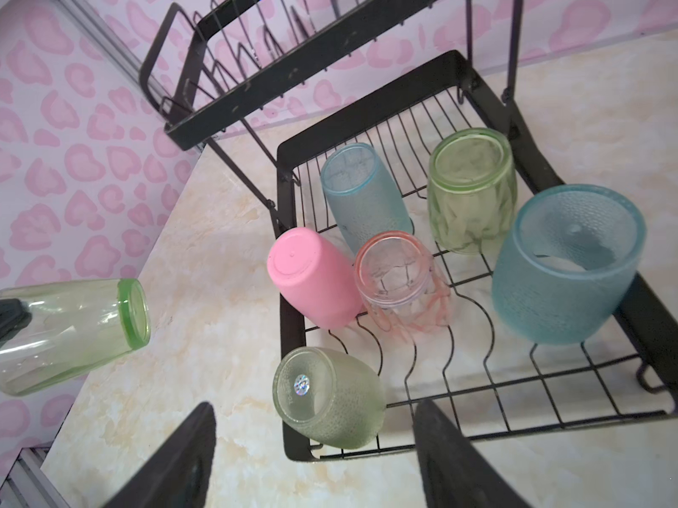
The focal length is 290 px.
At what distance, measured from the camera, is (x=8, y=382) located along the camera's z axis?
0.185m

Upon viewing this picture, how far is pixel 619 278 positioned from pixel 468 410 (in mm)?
148

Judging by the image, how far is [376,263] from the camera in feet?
0.810

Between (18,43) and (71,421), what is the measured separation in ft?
2.080

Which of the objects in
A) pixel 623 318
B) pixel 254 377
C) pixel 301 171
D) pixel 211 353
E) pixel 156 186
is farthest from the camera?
pixel 156 186

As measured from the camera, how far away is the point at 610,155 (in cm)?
33.0

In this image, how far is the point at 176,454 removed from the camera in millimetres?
67

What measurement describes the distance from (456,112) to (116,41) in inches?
27.22

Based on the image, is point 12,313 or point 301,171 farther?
point 301,171

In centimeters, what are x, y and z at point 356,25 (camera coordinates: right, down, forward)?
(0.9, -12.5, 17.0)

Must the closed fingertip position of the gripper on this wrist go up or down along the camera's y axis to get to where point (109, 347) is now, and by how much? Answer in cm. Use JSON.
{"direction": "down", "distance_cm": 2.1}

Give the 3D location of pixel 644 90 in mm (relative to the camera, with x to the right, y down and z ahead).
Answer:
(333, -168, 349)

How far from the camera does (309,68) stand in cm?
18.2

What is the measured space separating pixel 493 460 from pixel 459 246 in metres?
0.177

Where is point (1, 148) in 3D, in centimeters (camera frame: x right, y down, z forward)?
(-59.0, -17.3, 43.7)

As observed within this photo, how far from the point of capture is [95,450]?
0.409 metres

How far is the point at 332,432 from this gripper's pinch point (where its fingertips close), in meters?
0.138

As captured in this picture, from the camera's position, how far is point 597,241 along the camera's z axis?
177 mm

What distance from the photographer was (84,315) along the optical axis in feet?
0.675

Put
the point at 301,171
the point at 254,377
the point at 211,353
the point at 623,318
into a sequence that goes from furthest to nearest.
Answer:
the point at 301,171 → the point at 211,353 → the point at 254,377 → the point at 623,318

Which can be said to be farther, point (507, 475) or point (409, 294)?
point (507, 475)

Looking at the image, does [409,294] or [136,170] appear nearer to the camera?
[409,294]

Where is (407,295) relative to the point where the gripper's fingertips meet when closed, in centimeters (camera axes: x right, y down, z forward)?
(6.0, -2.1, 12.9)

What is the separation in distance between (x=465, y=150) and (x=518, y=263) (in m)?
0.109

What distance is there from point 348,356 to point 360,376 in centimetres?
1.7

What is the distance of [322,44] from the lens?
0.174 metres

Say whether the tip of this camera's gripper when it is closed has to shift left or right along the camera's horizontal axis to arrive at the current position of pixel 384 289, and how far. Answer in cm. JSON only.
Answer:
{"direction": "right", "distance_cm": 4.5}
